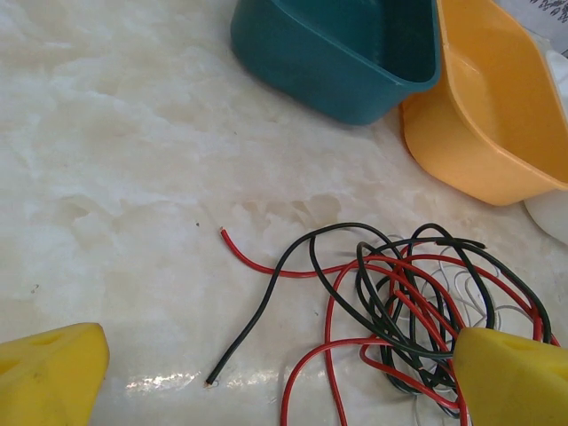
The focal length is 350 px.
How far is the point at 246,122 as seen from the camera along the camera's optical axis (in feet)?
0.805

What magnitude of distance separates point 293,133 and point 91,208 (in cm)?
14.7

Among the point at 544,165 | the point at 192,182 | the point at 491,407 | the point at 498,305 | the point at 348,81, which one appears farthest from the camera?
the point at 544,165

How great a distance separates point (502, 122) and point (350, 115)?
0.238 meters

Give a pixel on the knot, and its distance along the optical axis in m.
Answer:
(399, 310), 0.231 m

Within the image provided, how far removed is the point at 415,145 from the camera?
0.991 feet

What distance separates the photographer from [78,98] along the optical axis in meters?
0.198

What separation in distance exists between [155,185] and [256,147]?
75mm

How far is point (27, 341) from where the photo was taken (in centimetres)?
7.9

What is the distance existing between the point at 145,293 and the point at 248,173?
98mm

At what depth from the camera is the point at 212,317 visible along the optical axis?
182 millimetres

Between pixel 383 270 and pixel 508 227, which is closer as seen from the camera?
pixel 383 270

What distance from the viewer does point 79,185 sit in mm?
179

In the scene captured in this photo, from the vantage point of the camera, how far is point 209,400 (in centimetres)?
16.6

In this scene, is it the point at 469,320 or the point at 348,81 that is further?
the point at 469,320

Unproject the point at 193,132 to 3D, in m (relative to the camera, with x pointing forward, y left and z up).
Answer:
(0.222, 0.054, 0.053)

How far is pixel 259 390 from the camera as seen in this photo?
0.178m

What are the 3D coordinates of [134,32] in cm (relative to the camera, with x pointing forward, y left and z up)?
(23.4, 9.7, 12.4)
